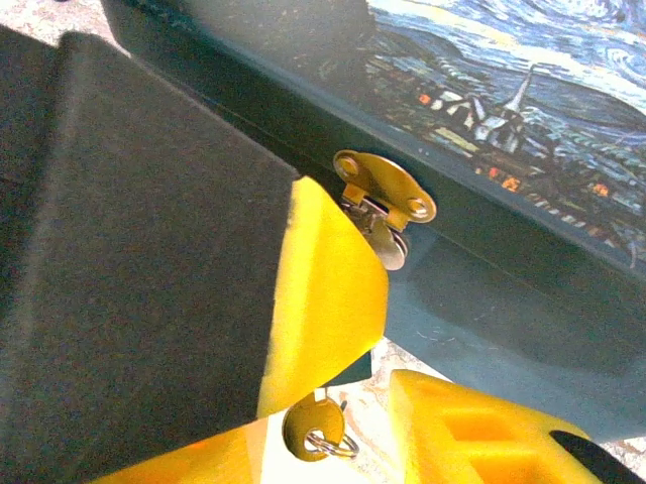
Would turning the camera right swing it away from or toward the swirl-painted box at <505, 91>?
toward

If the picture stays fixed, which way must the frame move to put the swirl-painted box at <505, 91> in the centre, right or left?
right

